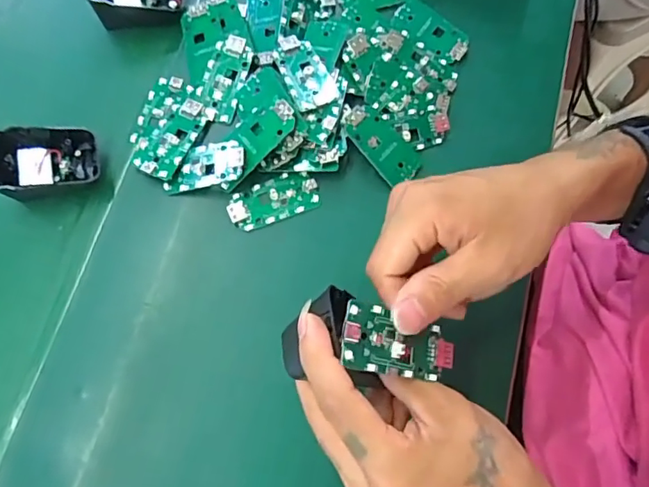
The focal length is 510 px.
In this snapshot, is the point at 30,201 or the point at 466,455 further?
the point at 30,201

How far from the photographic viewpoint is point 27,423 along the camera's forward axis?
32.4cm

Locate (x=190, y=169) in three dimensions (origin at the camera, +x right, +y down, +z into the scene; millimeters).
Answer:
(-93, -51, 358)

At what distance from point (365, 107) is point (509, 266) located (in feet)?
0.567

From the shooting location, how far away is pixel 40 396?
32.8 cm

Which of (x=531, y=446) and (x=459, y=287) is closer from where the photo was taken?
(x=459, y=287)

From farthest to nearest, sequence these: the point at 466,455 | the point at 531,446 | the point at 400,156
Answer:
1. the point at 531,446
2. the point at 400,156
3. the point at 466,455

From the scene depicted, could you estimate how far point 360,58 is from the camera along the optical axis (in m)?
0.379

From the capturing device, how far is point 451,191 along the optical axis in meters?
0.249

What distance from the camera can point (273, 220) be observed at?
360 millimetres

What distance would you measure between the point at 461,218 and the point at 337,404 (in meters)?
0.104

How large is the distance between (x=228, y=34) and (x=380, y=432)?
1.008ft

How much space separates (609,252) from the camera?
45.4cm

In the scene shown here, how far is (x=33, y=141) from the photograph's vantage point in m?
0.355

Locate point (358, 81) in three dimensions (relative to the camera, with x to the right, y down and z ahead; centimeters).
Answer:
(2.5, -12.1, 38.1)

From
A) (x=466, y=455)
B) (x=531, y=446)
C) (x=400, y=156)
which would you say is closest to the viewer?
(x=466, y=455)

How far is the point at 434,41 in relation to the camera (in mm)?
403

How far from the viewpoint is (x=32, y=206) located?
371 millimetres

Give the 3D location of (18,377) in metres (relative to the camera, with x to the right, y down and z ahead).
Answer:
(-0.206, 0.090, 0.349)

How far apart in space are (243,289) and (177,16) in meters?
0.219

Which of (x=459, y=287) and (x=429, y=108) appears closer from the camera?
(x=459, y=287)

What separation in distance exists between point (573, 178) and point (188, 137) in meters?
0.251

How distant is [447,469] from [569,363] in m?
0.225
